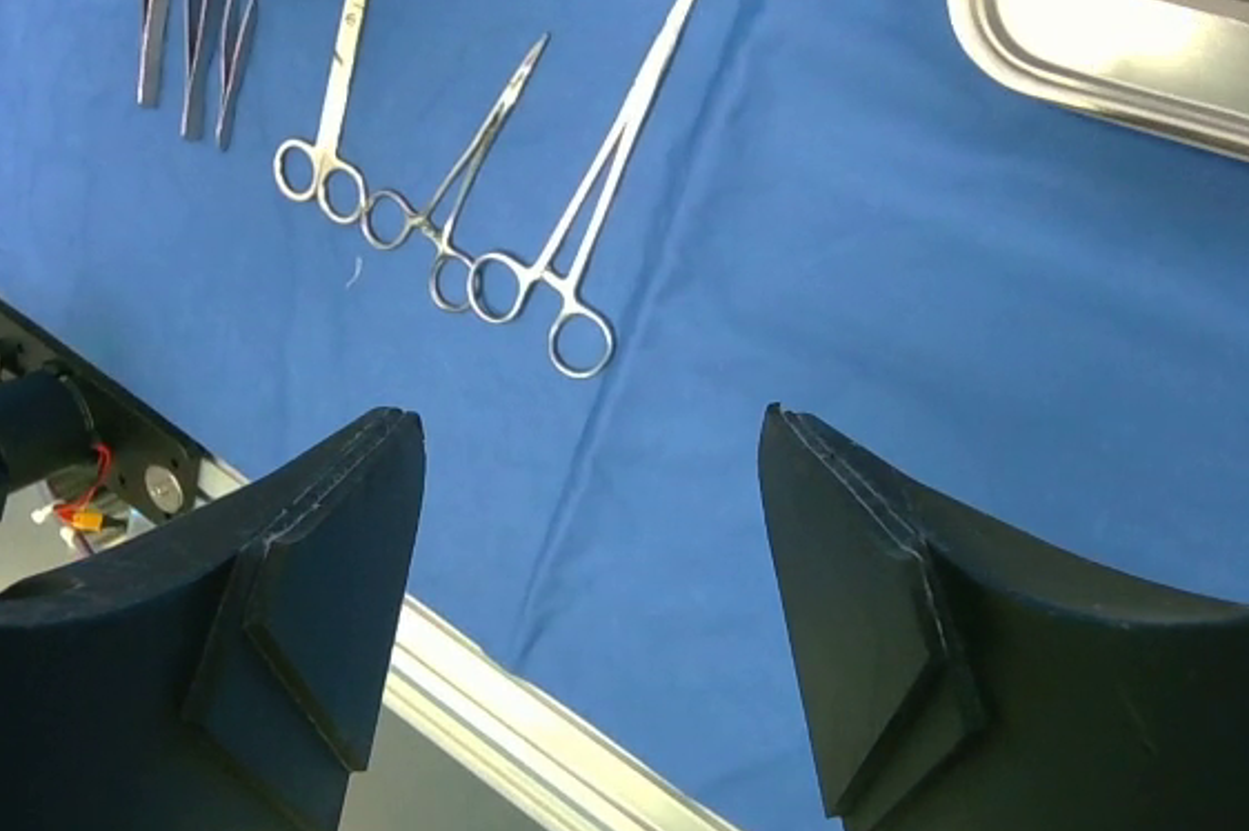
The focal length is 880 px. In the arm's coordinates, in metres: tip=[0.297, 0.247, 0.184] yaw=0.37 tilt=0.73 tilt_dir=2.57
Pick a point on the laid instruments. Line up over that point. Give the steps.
Laid instruments: pixel (474, 176)
Going straight down, the gripper lands at: (819, 229)
Offset right in the image ~ -0.141 m
Offset up in the image ~ 0.007 m
Image right, in the arm's axes = (cos(yaw), sin(yaw)) = (cos(0.37), sin(0.37)) = (0.932, 0.362)
Image up, in the arm's axes = (-sin(yaw), cos(yaw)) = (-0.362, 0.932)
Move = offset right * image right + offset up * image up = -0.141 * (0.932, 0.362) + 0.007 * (-0.362, 0.932) = (-0.134, -0.045) m
New position = tip + move = (0.297, 0.247) + (-0.134, -0.045) = (0.163, 0.202) m
Length of the move = sqrt((-0.134)**2 + (-0.045)**2) = 0.141 m
Already lined up (within 0.02 m)? 0.141 >= 0.02, so no
